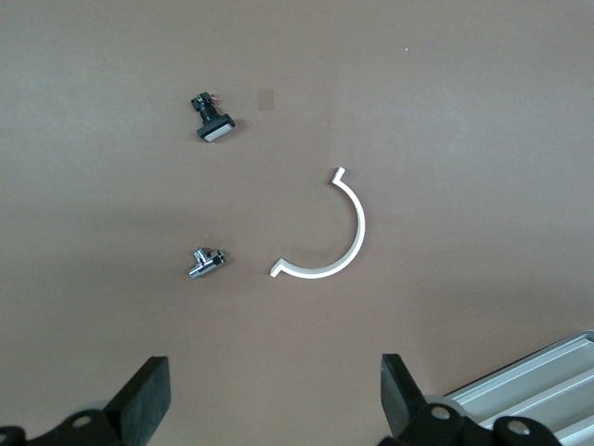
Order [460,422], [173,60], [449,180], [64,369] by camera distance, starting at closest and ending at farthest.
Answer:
[460,422]
[173,60]
[449,180]
[64,369]

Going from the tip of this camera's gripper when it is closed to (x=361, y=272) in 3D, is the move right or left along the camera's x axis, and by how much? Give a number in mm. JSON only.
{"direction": "right", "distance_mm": 108}

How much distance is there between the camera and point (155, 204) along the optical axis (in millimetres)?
547

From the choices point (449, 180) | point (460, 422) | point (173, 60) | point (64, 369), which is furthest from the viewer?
point (64, 369)

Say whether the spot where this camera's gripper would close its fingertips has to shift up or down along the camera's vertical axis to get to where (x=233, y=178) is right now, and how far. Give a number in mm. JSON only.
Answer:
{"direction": "up", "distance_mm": 135}

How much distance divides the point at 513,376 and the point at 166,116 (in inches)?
26.59

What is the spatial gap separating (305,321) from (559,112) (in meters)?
0.498

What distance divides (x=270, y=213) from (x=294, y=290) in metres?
0.129

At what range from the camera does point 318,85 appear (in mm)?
520

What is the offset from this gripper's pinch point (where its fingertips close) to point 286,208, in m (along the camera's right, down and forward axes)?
(-0.010, -0.090, 0.386)

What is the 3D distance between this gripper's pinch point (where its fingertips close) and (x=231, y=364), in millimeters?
473

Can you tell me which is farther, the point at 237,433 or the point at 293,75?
the point at 237,433

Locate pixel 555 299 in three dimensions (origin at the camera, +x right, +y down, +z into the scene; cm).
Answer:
(41.6, 11.8, 58.1)

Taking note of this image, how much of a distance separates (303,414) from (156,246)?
1.227 ft

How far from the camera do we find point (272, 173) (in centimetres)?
54.1

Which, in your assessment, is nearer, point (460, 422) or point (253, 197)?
point (460, 422)

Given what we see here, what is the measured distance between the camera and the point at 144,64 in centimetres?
51.1

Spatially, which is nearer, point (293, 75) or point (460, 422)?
point (460, 422)

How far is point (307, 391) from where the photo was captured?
60.6cm

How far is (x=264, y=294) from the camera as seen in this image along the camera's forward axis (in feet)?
1.885

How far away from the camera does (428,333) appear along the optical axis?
1.934ft

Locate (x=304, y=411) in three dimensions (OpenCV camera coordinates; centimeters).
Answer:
(0.9, 31.4, 61.2)

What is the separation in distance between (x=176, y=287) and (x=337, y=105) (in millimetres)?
374

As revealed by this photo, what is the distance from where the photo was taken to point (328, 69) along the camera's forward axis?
516 millimetres

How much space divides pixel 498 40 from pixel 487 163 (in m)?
0.173

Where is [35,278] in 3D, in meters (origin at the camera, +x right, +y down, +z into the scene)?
(-0.418, 0.081, 0.564)

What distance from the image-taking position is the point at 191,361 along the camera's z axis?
593 millimetres
